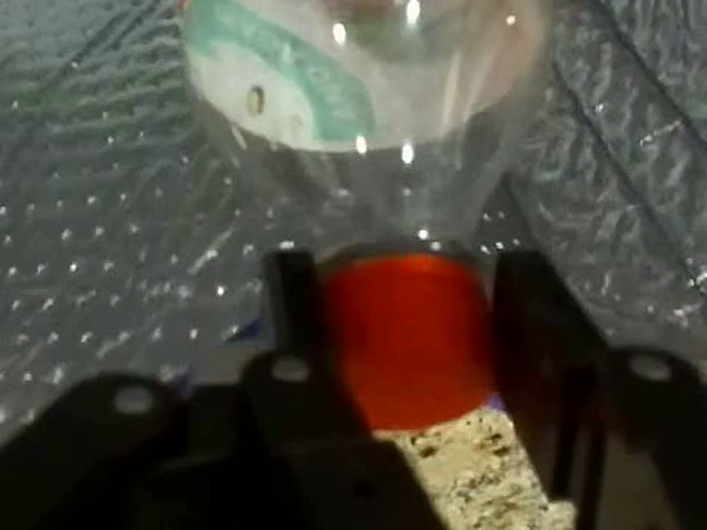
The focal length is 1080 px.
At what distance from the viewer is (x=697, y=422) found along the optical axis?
0.12m

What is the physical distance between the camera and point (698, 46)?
338 millimetres

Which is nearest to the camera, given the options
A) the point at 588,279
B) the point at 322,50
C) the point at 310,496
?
the point at 310,496

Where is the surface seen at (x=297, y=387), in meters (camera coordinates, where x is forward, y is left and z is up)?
(0.124, 0.007, -0.014)

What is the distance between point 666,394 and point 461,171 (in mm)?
54

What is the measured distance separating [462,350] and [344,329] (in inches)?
0.68

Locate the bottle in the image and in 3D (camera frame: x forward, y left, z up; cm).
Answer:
[366, 55], at (16.4, -0.2, 3.2)

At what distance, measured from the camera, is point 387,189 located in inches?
6.60

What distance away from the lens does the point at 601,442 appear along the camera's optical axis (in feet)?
0.43

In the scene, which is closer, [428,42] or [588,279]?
[428,42]

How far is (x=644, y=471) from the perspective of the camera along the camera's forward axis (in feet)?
0.37

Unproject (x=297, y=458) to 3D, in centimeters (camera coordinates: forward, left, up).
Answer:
(10.3, 0.5, -1.8)

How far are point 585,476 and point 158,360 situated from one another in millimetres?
165

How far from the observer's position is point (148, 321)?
0.29m

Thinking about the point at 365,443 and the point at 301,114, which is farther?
the point at 301,114

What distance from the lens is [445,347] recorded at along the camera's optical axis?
0.518 ft

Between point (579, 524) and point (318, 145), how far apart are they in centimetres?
6.6

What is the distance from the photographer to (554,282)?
0.16 meters
